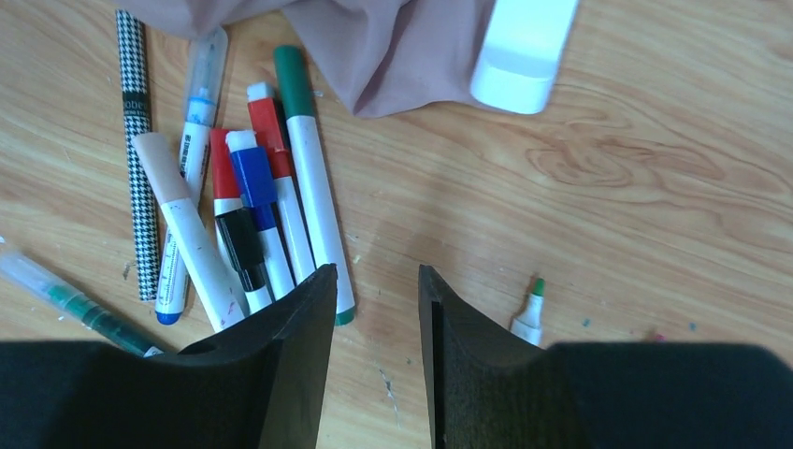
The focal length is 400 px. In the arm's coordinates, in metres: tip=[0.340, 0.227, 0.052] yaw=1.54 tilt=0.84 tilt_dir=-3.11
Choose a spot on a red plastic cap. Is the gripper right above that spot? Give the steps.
Red plastic cap: at (223, 182)
Going straight down, the gripper lands at: (384, 262)
Offset right in the picture: about -0.070 m
Offset up in the picture: about 0.036 m
Picture right, in the arm's axes = (cos(yaw), sin(yaw)) = (cos(1.54), sin(1.54)) = (0.031, 1.000)
Picture up, in the arm's axes = (-sin(yaw), cos(yaw)) = (-1.000, 0.031)
Move = offset right * picture right + offset up * picture up = -0.070 * (0.031, 1.000) + 0.036 * (-1.000, 0.031) = (-0.038, -0.069) m
New position = tip + move = (0.340, 0.227) + (-0.038, -0.069) = (0.302, 0.158) m
Distance to move = sqrt((-0.038)^2 + (-0.069)^2) = 0.079 m
Lined up (within 0.02 m)? 0.079 >= 0.02, so no
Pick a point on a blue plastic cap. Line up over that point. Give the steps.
Blue plastic cap: at (166, 318)
Going straight down, the gripper lands at: (384, 262)
Offset right in the picture: about -0.100 m
Offset up in the picture: about -0.026 m
Picture right, in the arm's axes = (cos(yaw), sin(yaw)) = (cos(1.54), sin(1.54)) = (0.031, 1.000)
Picture up, in the arm's axes = (-sin(yaw), cos(yaw)) = (-1.000, 0.031)
Move = offset right * picture right + offset up * picture up = -0.100 * (0.031, 1.000) + (-0.026) * (-1.000, 0.031) = (0.023, -0.101) m
New position = tip + move = (0.340, 0.227) + (0.023, -0.101) = (0.363, 0.126) m
Distance to move = sqrt(0.023^2 + (-0.101)^2) = 0.104 m
Lined up before moving (within 0.02 m)? 0.104 >= 0.02, so no
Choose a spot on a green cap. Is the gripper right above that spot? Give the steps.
Green cap: at (290, 65)
Going straight down, the gripper lands at: (384, 262)
Offset right in the picture: about -0.041 m
Offset up in the picture: about 0.087 m
Picture right, in the arm's axes = (cos(yaw), sin(yaw)) = (cos(1.54), sin(1.54)) = (0.031, 1.000)
Picture up, in the arm's axes = (-sin(yaw), cos(yaw)) = (-1.000, 0.031)
Move = offset right * picture right + offset up * picture up = -0.041 * (0.031, 1.000) + 0.087 * (-1.000, 0.031) = (-0.088, -0.038) m
New position = tip + move = (0.340, 0.227) + (-0.088, -0.038) = (0.252, 0.189) m
Distance to move = sqrt((-0.088)^2 + (-0.038)^2) = 0.096 m
Lined up (within 0.02 m)? 0.096 >= 0.02, so no
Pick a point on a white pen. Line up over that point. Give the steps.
White pen: at (202, 259)
Going straight down, the gripper lands at: (384, 262)
Offset right in the picture: about -0.076 m
Offset up in the picture: about 0.004 m
Picture right, in the arm's axes = (cos(yaw), sin(yaw)) = (cos(1.54), sin(1.54)) = (0.031, 1.000)
Picture up, in the arm's axes = (-sin(yaw), cos(yaw)) = (-1.000, 0.031)
Move = offset right * picture right + offset up * picture up = -0.076 * (0.031, 1.000) + 0.004 * (-1.000, 0.031) = (-0.006, -0.076) m
New position = tip + move = (0.340, 0.227) + (-0.006, -0.076) = (0.334, 0.151) m
Distance to move = sqrt((-0.006)^2 + (-0.076)^2) = 0.076 m
Lined up before moving (within 0.02 m)? 0.076 >= 0.02, so no
